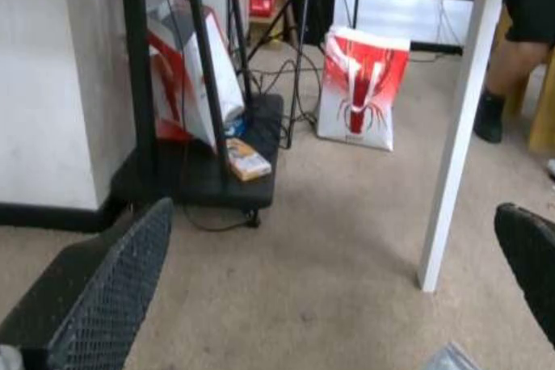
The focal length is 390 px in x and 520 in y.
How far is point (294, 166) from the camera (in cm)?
133.4
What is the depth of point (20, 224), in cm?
95.9
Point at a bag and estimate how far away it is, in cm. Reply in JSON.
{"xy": [366, 65], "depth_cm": 141.6}
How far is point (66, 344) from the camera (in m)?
0.065
